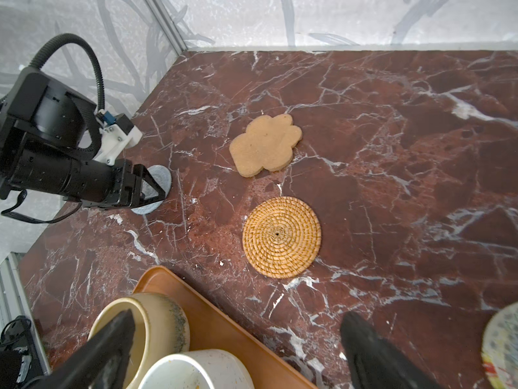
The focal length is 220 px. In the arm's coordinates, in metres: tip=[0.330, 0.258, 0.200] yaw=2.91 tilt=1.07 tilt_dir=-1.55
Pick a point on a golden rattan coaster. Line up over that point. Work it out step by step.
Golden rattan coaster: pixel (282, 234)
Where the gripper would land: (302, 331)
Offset right in the picture: about -0.008 m
Offset up in the picture: about 0.106 m
Picture right, in the arm's axes = (cos(yaw), sin(yaw)) = (cos(2.91), sin(2.91)) = (-0.973, 0.230)
Picture up, in the arm's axes = (-sin(yaw), cos(yaw)) = (-0.230, -0.973)
Move = offset right * picture right + offset up * picture up = -0.008 * (-0.973, 0.230) + 0.106 * (-0.230, -0.973) = (-0.017, -0.105) m
New position = tip + move = (0.330, 0.258) + (-0.017, -0.105) = (0.313, 0.153) m
Length of the move = sqrt((-0.017)^2 + (-0.105)^2) = 0.106 m
Lined up already (within 0.02 m)? 0.106 >= 0.02, so no
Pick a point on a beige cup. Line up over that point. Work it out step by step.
Beige cup: pixel (161, 338)
Where the gripper would land: (302, 331)
Offset right in the picture: about -0.130 m
Offset up in the picture: about -0.005 m
Picture right, in the arm's axes = (cos(yaw), sin(yaw)) = (cos(2.91), sin(2.91)) = (-0.973, 0.230)
Picture up, in the arm's axes = (-sin(yaw), cos(yaw)) = (-0.230, -0.973)
Move = offset right * picture right + offset up * picture up = -0.130 * (-0.973, 0.230) + (-0.005) * (-0.230, -0.973) = (0.128, -0.025) m
New position = tip + move = (0.330, 0.258) + (0.128, -0.025) = (0.458, 0.233) m
Length of the move = sqrt(0.128^2 + (-0.025)^2) = 0.130 m
Lined up already (within 0.02 m)? 0.130 >= 0.02, so no
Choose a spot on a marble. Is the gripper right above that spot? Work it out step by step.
Marble: pixel (420, 169)
Where the gripper would land: (302, 331)
Offset right in the picture: about 0.168 m
Offset up in the picture: about 0.157 m
Picture right, in the arm's axes = (cos(yaw), sin(yaw)) = (cos(2.91), sin(2.91)) = (-0.973, 0.230)
Picture up, in the arm's axes = (-sin(yaw), cos(yaw)) = (-0.230, -0.973)
Move = offset right * picture right + offset up * picture up = 0.168 * (-0.973, 0.230) + 0.157 * (-0.230, -0.973) = (-0.200, -0.114) m
New position = tip + move = (0.330, 0.258) + (-0.200, -0.114) = (0.130, 0.144) m
Length of the move = sqrt((-0.200)^2 + (-0.114)^2) = 0.230 m
Lined up (within 0.02 m)? 0.230 >= 0.02, so no
